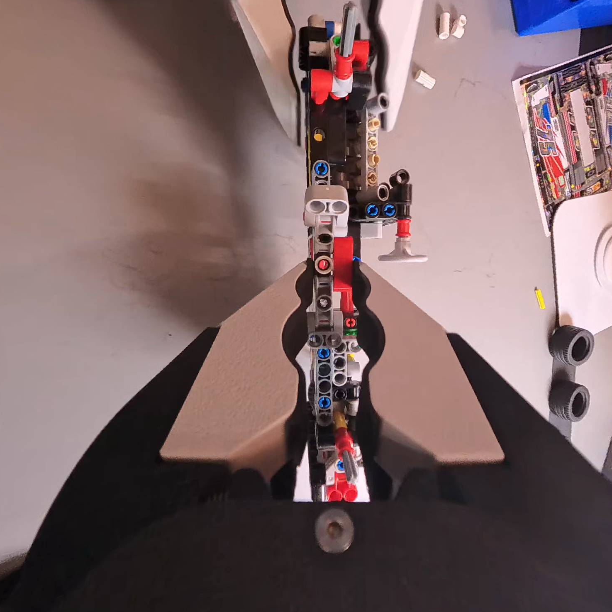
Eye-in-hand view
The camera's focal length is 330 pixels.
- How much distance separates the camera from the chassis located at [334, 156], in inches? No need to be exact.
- 6 in
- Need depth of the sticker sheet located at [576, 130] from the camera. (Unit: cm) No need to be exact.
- 34 cm
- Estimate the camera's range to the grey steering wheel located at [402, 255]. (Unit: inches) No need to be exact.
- 6 in
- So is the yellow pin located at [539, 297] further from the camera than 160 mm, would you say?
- Yes
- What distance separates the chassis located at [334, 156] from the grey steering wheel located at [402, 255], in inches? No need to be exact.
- 2 in
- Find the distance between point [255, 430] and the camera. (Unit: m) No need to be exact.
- 0.07 m
